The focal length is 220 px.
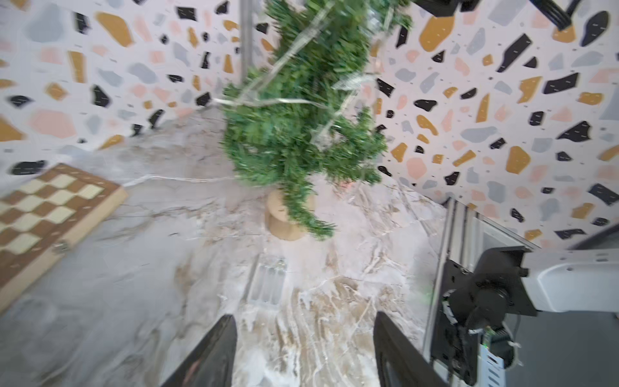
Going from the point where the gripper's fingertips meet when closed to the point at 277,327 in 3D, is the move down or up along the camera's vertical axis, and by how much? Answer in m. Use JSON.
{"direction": "down", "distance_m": 0.129}

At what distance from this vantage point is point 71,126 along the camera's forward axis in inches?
16.88

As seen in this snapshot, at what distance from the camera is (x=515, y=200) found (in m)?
0.525

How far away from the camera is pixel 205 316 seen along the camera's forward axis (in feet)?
1.050

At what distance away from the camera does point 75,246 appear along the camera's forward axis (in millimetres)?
338

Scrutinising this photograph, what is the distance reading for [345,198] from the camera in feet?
1.727

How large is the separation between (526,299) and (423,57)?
0.468m

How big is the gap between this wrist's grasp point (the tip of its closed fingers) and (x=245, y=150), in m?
0.217

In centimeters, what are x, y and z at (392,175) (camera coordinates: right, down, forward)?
(26.8, -7.4, 66.6)

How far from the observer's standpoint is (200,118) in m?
0.607

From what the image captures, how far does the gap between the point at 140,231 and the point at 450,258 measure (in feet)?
2.026

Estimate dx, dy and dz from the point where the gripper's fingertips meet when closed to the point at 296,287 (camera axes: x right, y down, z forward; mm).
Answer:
(-17, 88, 277)

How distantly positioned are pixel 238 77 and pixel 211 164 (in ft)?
1.188

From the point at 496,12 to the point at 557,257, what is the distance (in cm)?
41.0

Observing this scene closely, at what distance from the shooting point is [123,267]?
0.338m

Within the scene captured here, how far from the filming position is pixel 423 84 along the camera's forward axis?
511 mm

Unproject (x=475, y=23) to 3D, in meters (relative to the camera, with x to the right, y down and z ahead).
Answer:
(0.327, -0.321, 0.417)

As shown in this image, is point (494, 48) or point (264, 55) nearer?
point (494, 48)

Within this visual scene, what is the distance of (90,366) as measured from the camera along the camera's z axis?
26.4 centimetres

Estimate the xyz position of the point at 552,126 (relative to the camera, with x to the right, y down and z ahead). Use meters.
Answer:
(0.490, -0.140, 0.431)

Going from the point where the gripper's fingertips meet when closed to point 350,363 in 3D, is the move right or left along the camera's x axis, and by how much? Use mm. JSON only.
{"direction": "right", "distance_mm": 67}

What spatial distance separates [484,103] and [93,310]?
2.553ft

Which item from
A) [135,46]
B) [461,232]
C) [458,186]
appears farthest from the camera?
[458,186]

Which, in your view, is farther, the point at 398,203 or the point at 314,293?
the point at 398,203

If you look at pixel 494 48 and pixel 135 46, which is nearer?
pixel 494 48

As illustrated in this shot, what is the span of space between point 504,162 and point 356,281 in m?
0.439

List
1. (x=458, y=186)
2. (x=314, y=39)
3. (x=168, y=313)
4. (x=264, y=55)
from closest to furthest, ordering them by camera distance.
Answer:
(x=314, y=39), (x=168, y=313), (x=458, y=186), (x=264, y=55)
